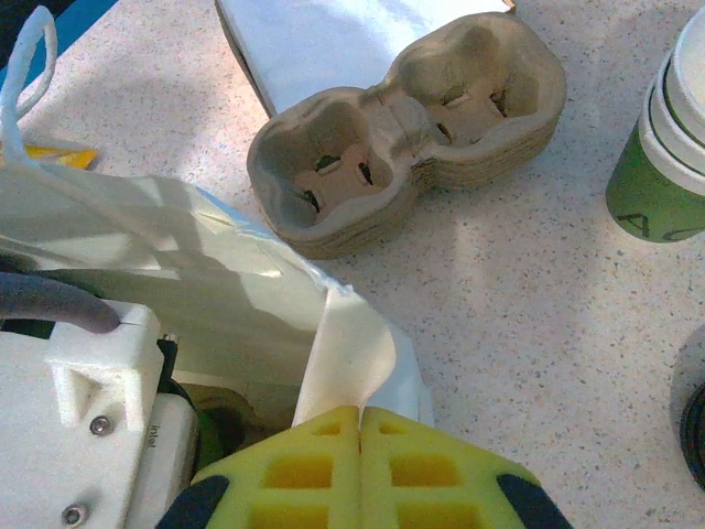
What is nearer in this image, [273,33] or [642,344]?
[642,344]

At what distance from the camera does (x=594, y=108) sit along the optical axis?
342 millimetres

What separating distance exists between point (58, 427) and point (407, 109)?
0.255 meters

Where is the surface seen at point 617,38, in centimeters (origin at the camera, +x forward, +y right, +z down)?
(35.6, 22.0, -19.3)

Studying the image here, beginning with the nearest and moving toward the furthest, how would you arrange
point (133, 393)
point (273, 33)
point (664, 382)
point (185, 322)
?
point (133, 393)
point (185, 322)
point (664, 382)
point (273, 33)

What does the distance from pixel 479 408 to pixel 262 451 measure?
0.255m

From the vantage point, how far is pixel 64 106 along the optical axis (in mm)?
480

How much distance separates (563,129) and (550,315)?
0.152 metres

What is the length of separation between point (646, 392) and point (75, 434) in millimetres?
312

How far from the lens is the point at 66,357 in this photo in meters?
0.097

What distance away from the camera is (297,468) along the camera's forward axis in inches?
2.82

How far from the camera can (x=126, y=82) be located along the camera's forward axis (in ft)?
1.542

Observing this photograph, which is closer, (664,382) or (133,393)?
(133,393)

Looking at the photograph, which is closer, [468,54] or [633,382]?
[633,382]

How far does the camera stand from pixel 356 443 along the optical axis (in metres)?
0.073

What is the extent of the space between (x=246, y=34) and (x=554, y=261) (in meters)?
0.330

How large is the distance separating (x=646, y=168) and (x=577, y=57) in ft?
0.585

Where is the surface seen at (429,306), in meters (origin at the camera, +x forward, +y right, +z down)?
(0.324, 0.056, 0.028)

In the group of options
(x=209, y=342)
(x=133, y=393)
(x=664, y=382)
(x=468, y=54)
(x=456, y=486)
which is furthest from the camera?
(x=468, y=54)

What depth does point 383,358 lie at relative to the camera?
0.114 meters

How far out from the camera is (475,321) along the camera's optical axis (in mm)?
313

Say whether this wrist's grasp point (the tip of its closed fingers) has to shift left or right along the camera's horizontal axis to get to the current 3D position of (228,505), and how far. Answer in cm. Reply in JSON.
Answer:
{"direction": "left", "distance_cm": 1.8}

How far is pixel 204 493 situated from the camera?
59mm

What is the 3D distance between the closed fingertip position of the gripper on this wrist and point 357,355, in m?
0.022

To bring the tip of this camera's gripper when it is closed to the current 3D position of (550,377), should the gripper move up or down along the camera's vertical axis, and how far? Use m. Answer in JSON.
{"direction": "down", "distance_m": 0.039}

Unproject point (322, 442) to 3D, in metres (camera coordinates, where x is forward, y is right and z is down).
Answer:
(0.073, -0.005, 0.030)

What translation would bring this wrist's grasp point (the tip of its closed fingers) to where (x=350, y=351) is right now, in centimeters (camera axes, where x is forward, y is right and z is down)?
(1.8, -0.2, -1.3)
